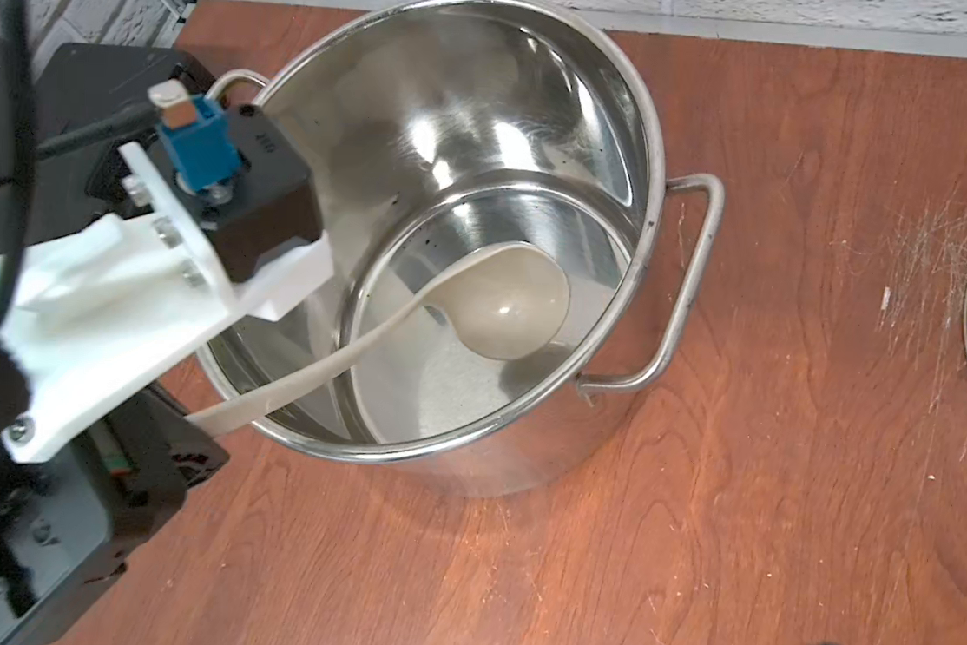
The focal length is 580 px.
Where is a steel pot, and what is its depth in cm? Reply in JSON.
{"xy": [466, 116], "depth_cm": 41.9}
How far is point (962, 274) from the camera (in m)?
0.394
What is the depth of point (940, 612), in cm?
33.4
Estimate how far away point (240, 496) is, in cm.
44.7
